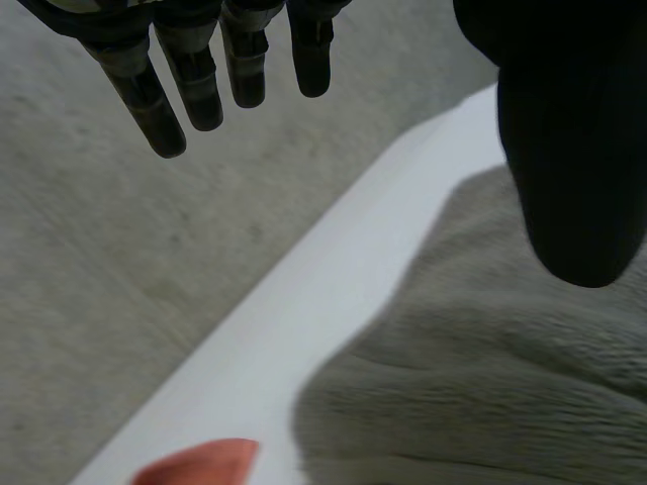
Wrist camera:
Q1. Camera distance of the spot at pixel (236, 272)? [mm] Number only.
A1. 675

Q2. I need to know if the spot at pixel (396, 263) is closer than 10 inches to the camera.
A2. No.

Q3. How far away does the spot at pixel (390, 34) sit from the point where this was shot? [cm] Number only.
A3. 94.1

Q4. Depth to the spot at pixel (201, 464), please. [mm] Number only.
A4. 314

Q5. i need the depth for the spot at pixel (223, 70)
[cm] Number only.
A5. 69.5

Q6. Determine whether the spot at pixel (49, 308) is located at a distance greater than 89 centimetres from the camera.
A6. No.

